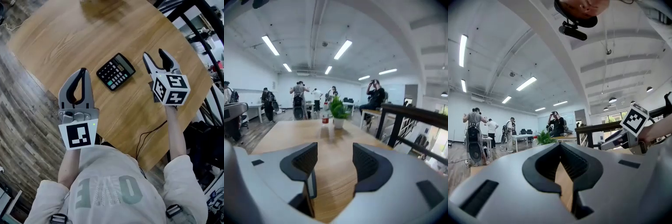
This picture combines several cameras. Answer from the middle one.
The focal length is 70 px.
1. please estimate depth for the bottle @ (324,117)
Give it in meters.
~0.58 m.
2. So how far away from us is the spot at (365,56) in this picture, in meters?
~3.18 m.
3. If I'm looking through this camera, how far away is the potted plant @ (336,111), in meters?
~0.52 m.
4. what's the gap in depth from the spot at (306,68) to the spot at (363,91)
Give it in meters.
~2.31 m.
5. Camera distance of the spot at (320,85), in meters?
~5.74 m.
6. Find the depth of the spot at (343,130). Give it in meters.
~0.55 m.
